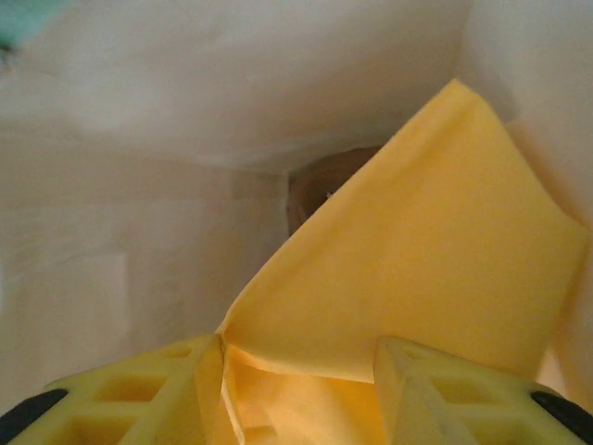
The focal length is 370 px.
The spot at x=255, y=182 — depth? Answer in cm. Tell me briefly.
Maybe 22.8 cm.
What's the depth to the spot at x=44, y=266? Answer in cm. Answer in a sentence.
The spot at x=44, y=266 sits about 9.8 cm away.
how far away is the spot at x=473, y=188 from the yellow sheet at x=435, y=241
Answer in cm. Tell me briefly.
Just about 1.6 cm.
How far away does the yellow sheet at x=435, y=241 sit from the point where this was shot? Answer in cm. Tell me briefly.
9.0 cm from the camera.
